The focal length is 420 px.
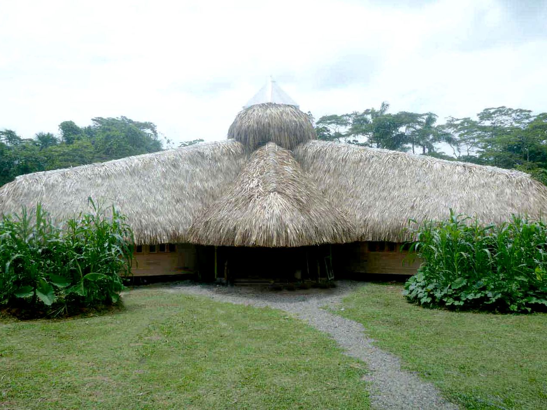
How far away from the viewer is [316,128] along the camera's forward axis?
2596 centimetres

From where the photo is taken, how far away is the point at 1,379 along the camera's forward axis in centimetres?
358

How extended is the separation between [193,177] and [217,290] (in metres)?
3.12

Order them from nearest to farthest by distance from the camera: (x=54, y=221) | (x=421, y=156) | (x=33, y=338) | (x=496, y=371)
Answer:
1. (x=496, y=371)
2. (x=33, y=338)
3. (x=54, y=221)
4. (x=421, y=156)

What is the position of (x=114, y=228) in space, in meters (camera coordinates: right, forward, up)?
(-2.50, 6.56, -0.37)

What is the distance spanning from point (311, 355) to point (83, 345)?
2507mm

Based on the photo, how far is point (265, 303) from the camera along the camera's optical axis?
745cm

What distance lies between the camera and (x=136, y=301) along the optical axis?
24.1ft

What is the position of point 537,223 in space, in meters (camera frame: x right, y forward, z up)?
(4.23, 6.67, -0.29)

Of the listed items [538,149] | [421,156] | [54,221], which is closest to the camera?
[54,221]

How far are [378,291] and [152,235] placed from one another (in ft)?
16.3

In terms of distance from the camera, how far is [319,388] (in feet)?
11.8

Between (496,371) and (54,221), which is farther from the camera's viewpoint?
(54,221)

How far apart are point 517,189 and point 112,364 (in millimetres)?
8711

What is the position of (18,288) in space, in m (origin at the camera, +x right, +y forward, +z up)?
(-3.47, 5.68, -1.14)

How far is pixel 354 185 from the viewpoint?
10.2 meters

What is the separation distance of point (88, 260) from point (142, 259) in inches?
153

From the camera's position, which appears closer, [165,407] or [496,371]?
[165,407]

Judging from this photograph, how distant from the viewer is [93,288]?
606cm

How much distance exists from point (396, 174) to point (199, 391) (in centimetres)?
782

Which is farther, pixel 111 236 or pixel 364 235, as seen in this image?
pixel 364 235

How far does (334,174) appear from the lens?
10661mm

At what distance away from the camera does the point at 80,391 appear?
3.44 metres
